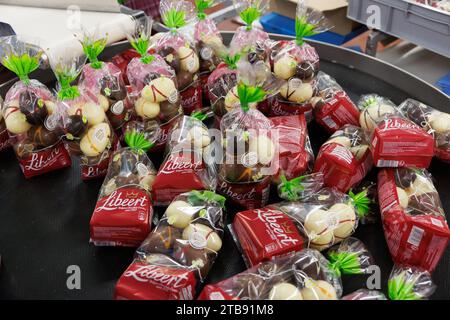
Q: From this vantage point, how far off is the white chocolate ball @ (204, 233) (cm)? Just the number.
A: 78.5
Q: Longest side of the white chocolate ball @ (204, 233) — how long (cm)? Just the number.
A: 4.5
